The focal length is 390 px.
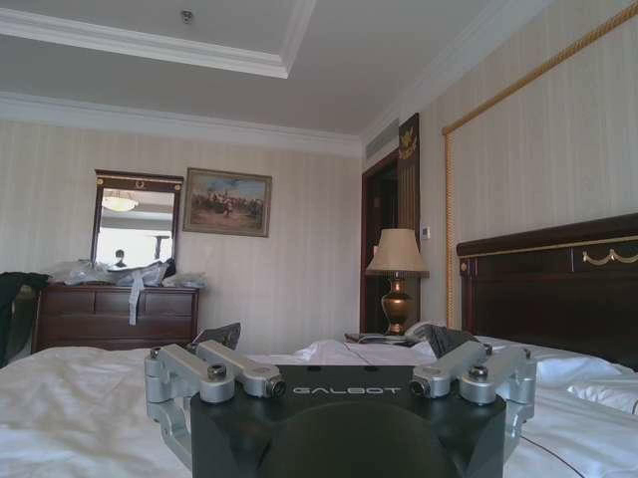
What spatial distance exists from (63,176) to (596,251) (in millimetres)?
3935

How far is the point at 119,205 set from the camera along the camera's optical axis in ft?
11.52

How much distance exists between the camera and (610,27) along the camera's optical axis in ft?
5.13

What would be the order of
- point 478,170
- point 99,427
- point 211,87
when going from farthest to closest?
point 211,87 → point 478,170 → point 99,427

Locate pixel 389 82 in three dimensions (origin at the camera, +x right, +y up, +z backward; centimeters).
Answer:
(59.0, 127.2, -310.1)

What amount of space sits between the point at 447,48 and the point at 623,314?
6.635 ft

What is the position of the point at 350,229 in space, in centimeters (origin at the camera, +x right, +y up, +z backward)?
(37.0, 12.7, -411.0)

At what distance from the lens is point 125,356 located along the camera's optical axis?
1.59 meters

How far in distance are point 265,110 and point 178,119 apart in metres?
0.87

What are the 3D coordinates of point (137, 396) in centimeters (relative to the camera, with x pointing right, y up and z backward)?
(-47.1, -41.1, -102.5)

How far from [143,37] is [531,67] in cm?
250.2

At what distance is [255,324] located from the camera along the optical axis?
375.6 centimetres

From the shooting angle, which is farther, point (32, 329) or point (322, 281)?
point (322, 281)

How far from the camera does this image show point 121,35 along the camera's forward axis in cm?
270.9

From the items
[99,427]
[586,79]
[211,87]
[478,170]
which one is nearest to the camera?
[99,427]

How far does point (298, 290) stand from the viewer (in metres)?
3.90

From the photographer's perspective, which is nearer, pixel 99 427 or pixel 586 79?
pixel 99 427

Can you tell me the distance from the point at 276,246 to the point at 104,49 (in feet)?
7.00

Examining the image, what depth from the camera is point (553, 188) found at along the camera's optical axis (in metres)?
1.78

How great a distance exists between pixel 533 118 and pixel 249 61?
2036 mm

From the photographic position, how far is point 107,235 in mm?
3455

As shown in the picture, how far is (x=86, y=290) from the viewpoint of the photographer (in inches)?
117.28
